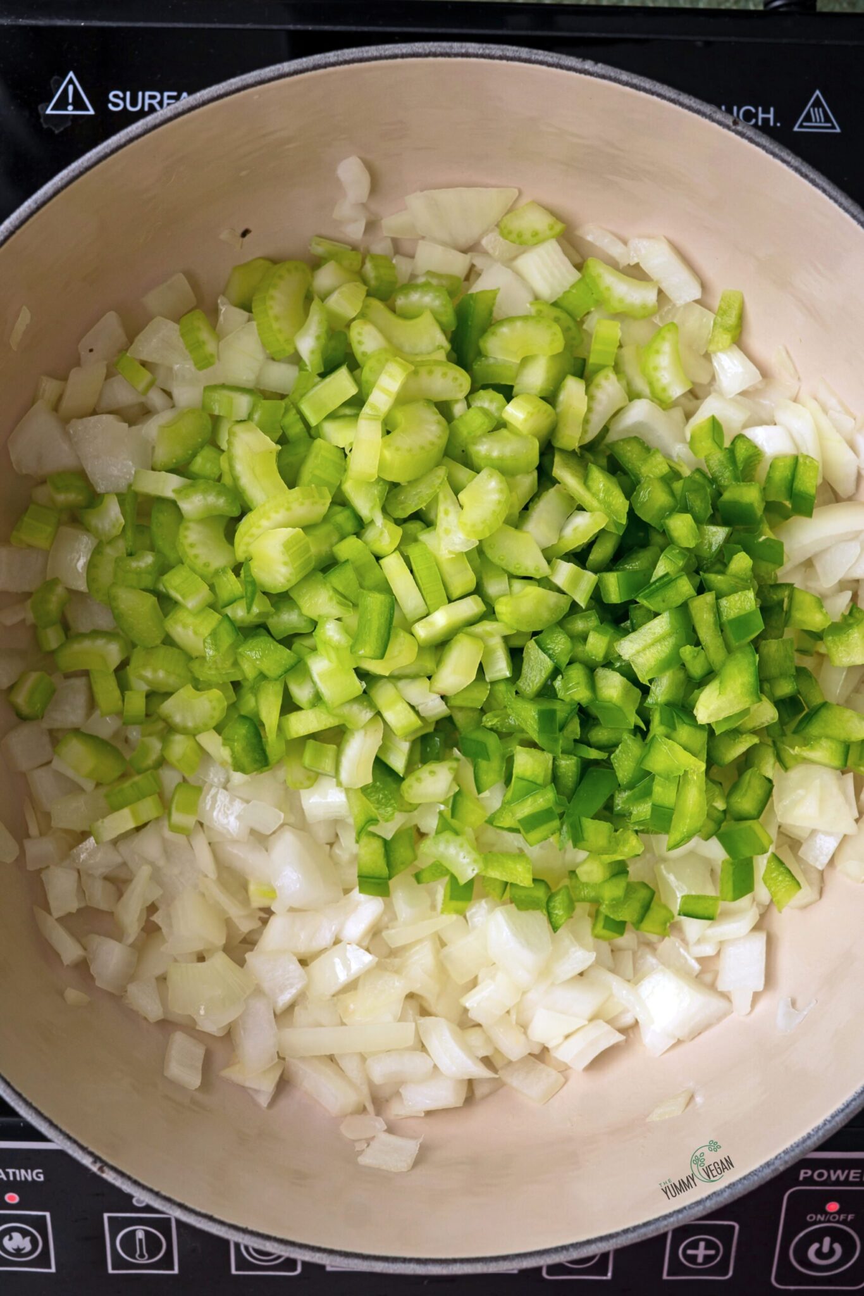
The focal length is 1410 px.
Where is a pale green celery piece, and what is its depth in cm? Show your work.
Position in the image: (404, 330)
Endpoints: (360, 311), (446, 347)
Span in the image = sqrt((446 - 360)**2 + (347 - 311)**2) = 93 px
Real span ~ 2.5 cm
Distance = focal length * real span / span in the image = 1410 * 2.5 / 93 = 37.9 cm
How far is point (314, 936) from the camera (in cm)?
39.4
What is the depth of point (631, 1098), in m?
0.388
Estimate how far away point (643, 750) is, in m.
0.380
